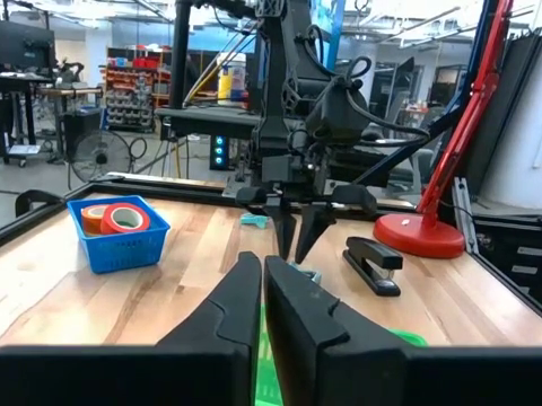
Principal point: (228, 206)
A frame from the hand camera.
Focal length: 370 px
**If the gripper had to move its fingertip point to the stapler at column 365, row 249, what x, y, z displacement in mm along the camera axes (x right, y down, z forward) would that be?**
(173, 39, 380)

